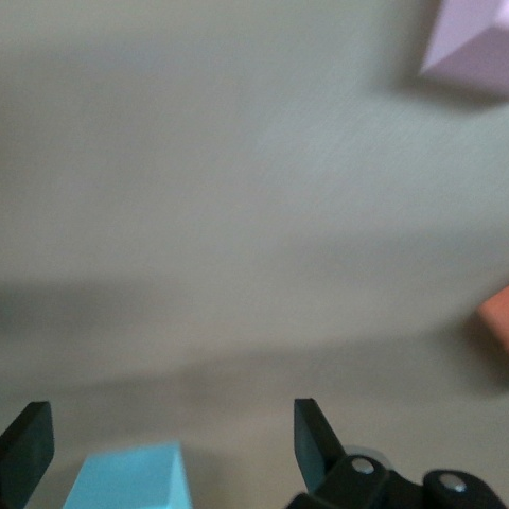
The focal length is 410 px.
EE-frame delta to the blue block seen at (x=130, y=479): 3 cm to the left, then 7 cm down, then 5 cm forward
